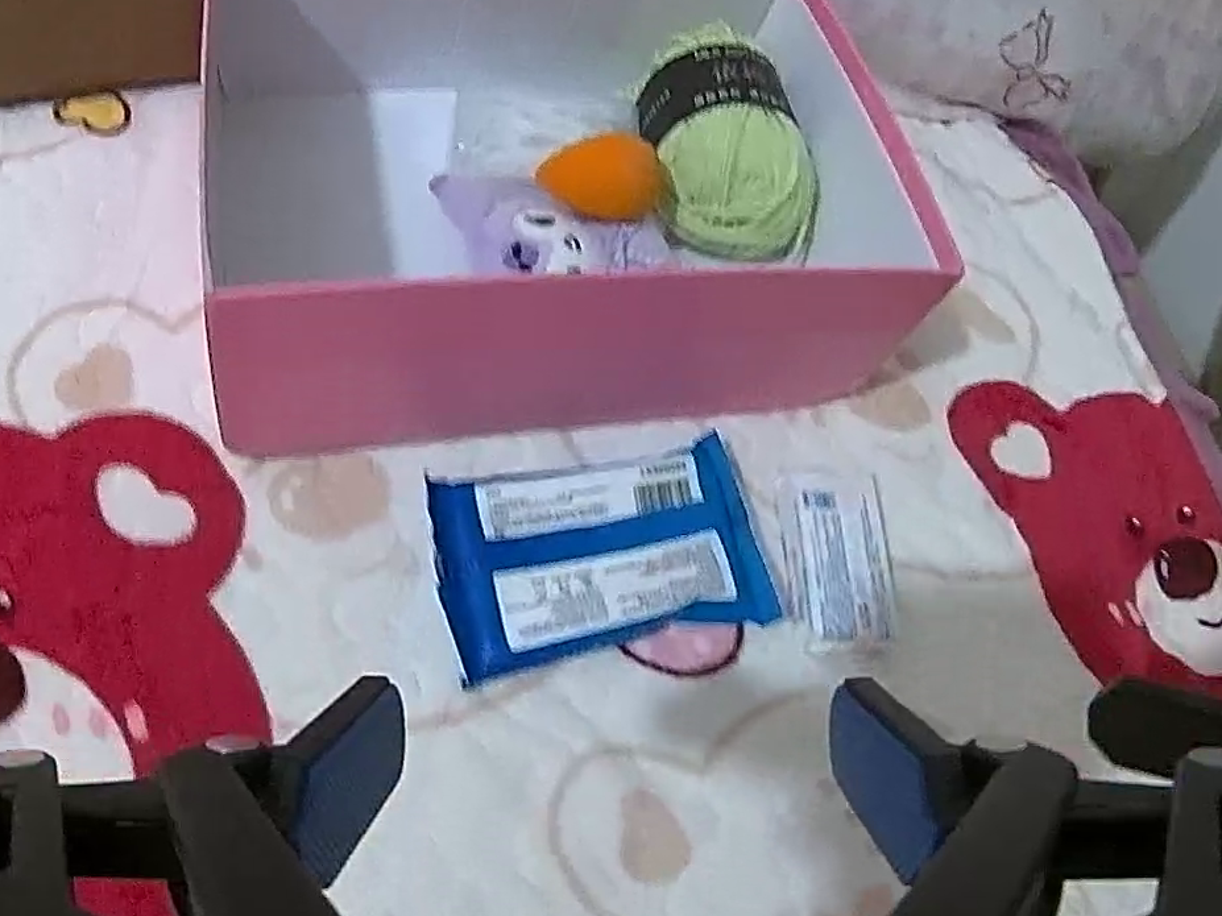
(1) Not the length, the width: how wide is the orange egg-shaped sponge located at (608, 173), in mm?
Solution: 49 mm
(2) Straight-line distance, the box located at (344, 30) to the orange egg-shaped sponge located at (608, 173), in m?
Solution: 0.152 m
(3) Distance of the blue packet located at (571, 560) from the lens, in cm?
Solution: 38.2 cm
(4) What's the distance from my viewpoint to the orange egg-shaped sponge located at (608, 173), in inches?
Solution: 16.3 in
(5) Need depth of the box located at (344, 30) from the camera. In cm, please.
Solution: 42.9 cm
